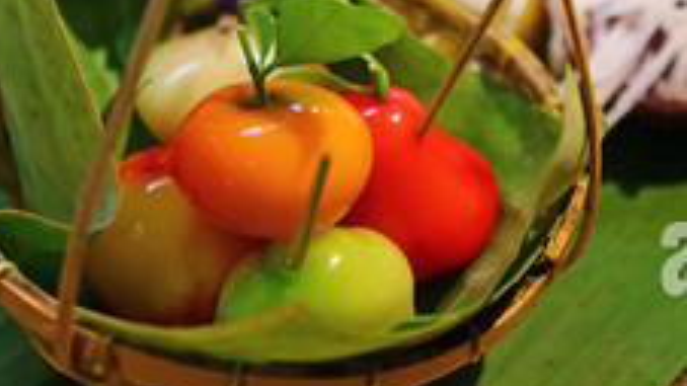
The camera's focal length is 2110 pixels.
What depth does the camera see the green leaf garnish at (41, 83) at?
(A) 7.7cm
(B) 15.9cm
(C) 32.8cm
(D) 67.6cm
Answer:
C
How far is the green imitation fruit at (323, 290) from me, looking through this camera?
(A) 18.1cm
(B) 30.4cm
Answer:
B
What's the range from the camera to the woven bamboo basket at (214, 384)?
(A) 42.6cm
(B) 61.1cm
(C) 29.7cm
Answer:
C
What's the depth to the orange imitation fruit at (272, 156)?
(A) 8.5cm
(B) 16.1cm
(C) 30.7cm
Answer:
C
